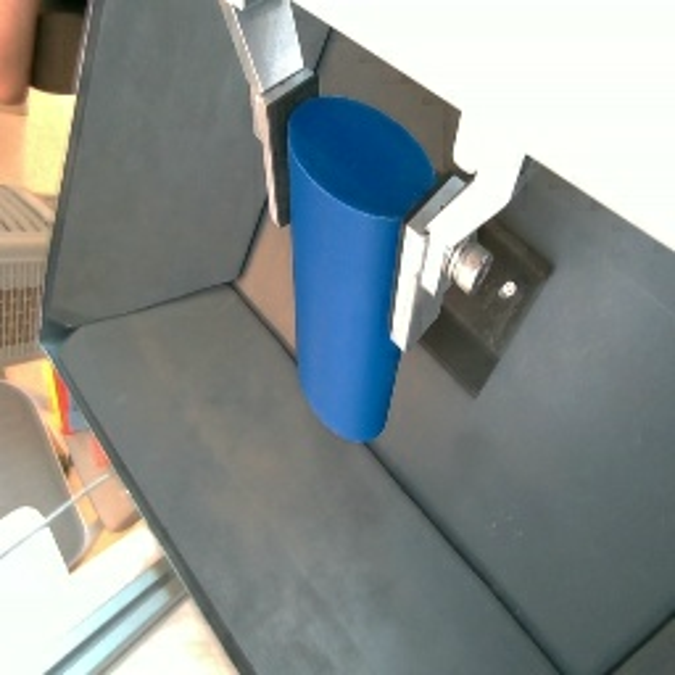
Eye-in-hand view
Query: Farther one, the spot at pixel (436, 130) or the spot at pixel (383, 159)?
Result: spot at pixel (436, 130)
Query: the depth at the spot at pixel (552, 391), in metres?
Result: 0.369
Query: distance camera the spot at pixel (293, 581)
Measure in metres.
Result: 0.415
